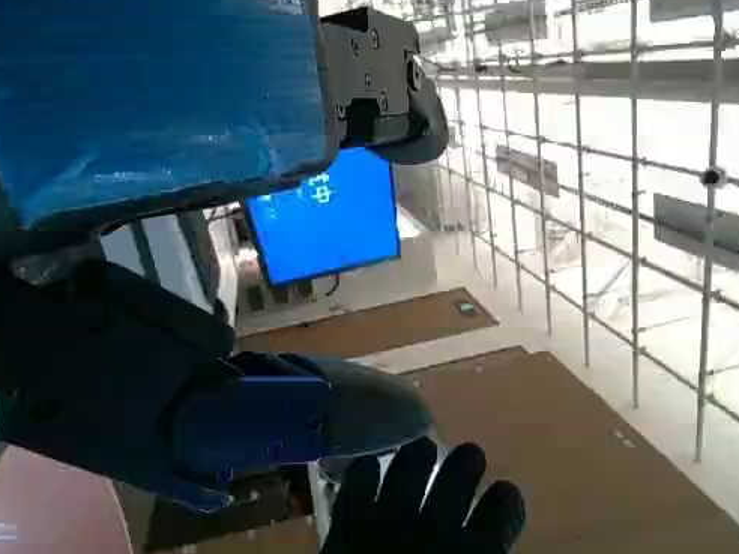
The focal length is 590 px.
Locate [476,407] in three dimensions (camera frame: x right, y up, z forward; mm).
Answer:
(609, -744, 3381)

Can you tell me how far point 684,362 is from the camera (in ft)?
10.86

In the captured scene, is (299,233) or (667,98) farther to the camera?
(667,98)

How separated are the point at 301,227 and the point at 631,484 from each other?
2.12 metres

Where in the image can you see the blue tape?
[131,54]

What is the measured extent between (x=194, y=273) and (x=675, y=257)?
9.317ft

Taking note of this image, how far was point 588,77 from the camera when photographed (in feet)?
11.46

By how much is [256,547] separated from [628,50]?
10.136ft

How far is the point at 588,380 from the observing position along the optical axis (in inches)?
143.74

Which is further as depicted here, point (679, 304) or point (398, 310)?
point (398, 310)

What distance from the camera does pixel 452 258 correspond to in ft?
17.15

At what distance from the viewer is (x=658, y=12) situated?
112.48 inches

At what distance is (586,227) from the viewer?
3.89 m

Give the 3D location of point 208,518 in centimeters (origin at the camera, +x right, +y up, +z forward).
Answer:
(-77.6, -116.3, 277.2)

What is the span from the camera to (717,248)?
2.88m

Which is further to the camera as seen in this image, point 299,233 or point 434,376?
point 434,376

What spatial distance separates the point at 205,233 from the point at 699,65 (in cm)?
244.8

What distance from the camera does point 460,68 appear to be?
4814 millimetres
